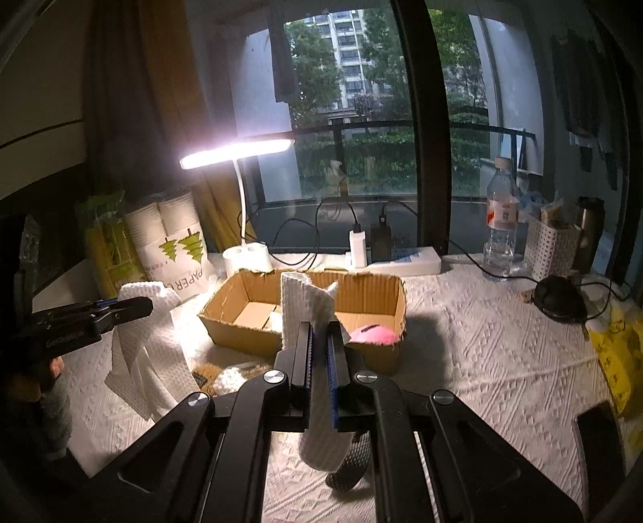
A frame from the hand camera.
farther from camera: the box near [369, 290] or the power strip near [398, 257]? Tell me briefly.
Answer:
I think the power strip.
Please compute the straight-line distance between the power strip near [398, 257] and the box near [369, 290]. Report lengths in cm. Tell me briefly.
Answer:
I'd say 15.1cm.
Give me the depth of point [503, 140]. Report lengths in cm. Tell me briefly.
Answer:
Looks like 145.6cm.
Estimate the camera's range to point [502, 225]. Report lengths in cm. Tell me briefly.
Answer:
About 32.8cm.
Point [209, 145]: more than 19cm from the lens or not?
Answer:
yes
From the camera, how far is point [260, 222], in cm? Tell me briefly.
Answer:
Approximately 63.5cm.
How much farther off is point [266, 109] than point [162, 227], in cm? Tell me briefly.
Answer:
Close to 13.3cm.
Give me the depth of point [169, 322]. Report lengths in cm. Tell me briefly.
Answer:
Maybe 19.6cm.
